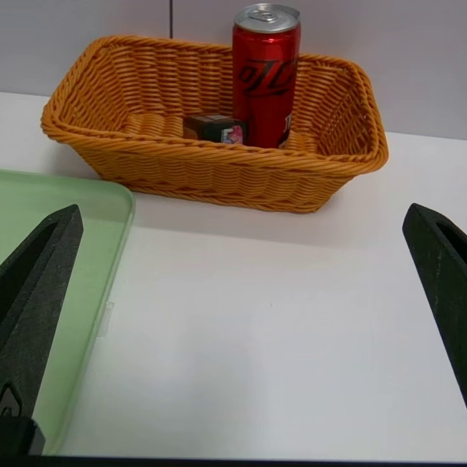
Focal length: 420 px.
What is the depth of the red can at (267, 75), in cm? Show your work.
Actual size ≈ 5.2 cm
Opposite edges: (233, 74), (295, 76)
Size in the image = √((295 − 233)² + (76 − 74)²) = 62 px
Depth = focal length × actual size ÷ size in the image = 420 × 5.2 ÷ 62 = 35.2 cm
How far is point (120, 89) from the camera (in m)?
0.481
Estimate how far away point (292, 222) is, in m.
0.409
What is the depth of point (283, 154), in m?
0.332
